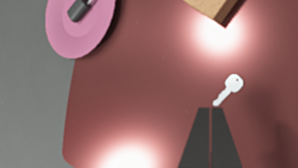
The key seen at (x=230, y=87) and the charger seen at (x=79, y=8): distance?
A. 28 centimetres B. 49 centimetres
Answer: A
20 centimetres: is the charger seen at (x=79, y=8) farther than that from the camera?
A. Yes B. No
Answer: A
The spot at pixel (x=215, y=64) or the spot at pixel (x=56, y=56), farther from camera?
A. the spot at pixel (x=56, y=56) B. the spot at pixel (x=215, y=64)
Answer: A
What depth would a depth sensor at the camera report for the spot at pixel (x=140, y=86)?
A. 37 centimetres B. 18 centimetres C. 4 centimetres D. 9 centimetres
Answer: A
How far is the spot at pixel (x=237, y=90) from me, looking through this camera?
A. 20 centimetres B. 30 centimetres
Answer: B
